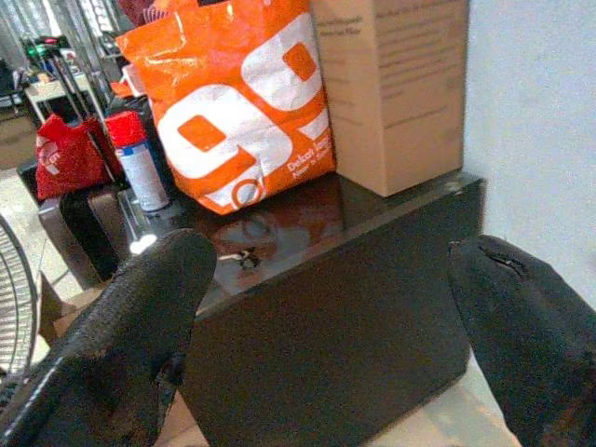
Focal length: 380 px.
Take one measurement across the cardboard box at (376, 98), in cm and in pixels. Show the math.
Physical span ≈ 20.9 cm
Opposite edges: (328, 98), (464, 98)
Span in the image = 464 − 328 = 136 px
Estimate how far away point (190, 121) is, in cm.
54.8
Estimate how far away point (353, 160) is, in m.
0.624
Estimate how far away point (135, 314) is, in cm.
6.5
